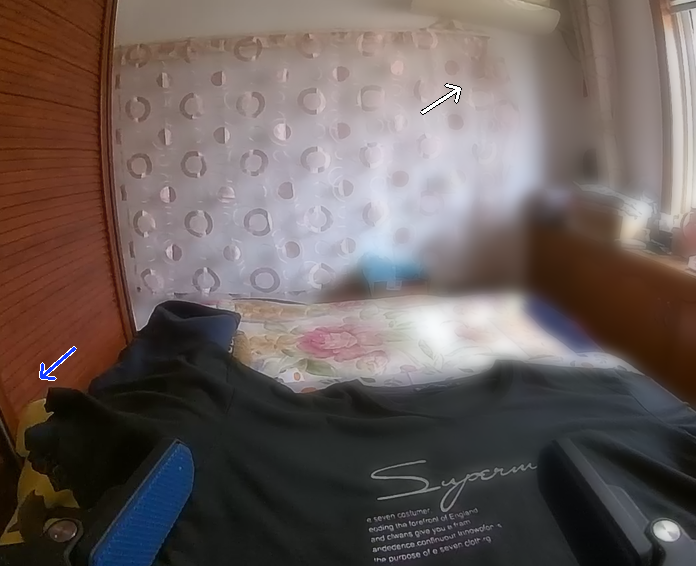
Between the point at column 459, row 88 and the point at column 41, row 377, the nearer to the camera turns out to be the point at column 41, row 377.
